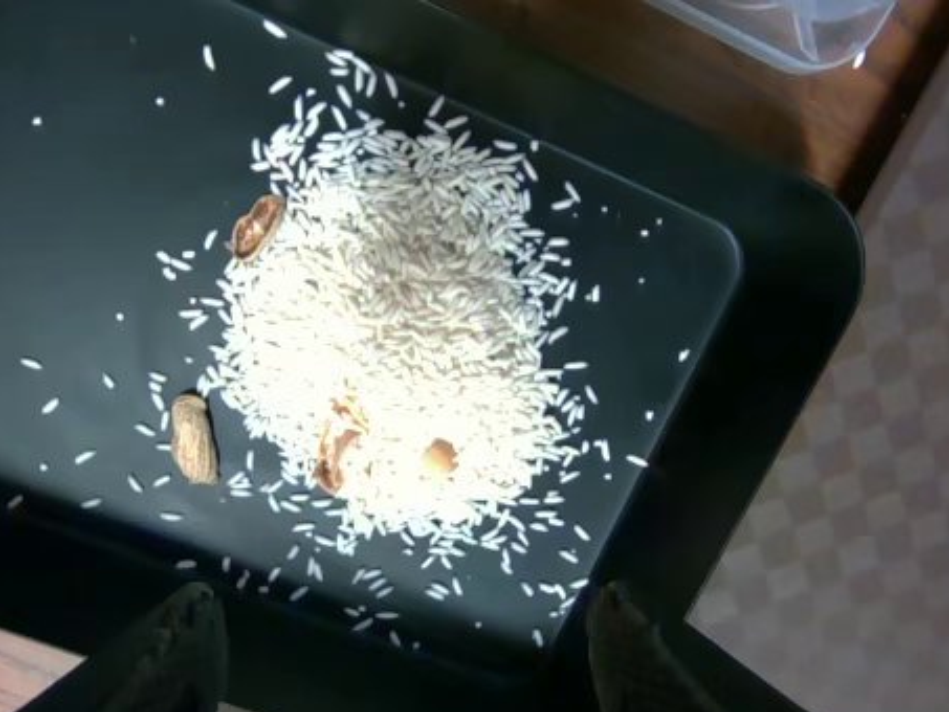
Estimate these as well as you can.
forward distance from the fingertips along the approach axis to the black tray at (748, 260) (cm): 13
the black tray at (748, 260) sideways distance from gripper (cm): right 10
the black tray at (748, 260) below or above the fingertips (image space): above
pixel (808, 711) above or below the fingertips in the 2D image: below
